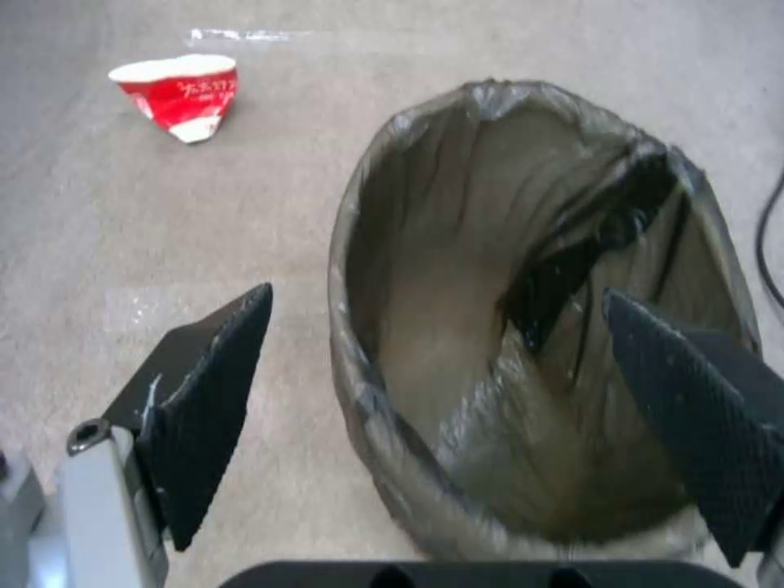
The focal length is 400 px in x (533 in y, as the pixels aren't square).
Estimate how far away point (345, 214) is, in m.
0.242
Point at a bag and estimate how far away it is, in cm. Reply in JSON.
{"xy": [491, 270], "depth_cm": 37.6}
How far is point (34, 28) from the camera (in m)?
0.652
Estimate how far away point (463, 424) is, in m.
0.403
